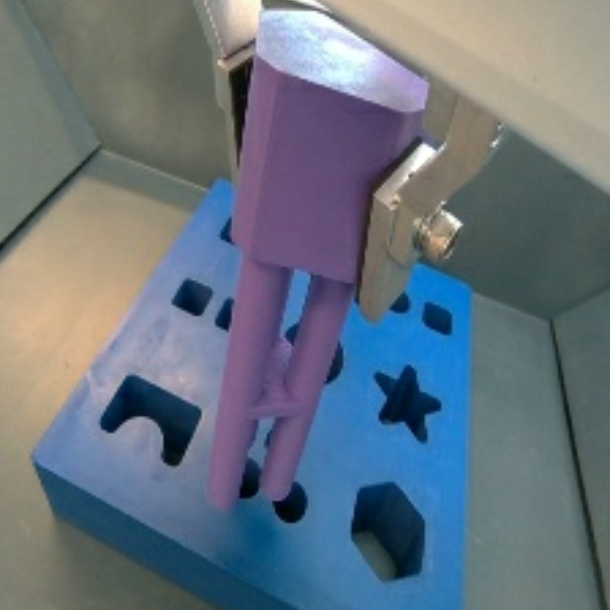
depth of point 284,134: 11.2 cm
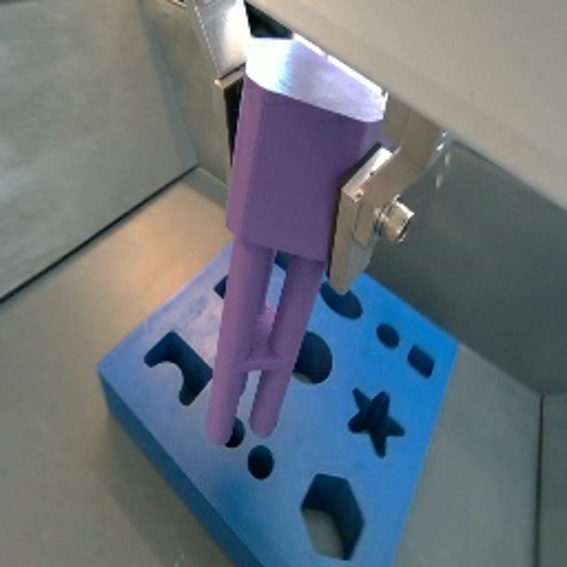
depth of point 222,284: 33.6 cm
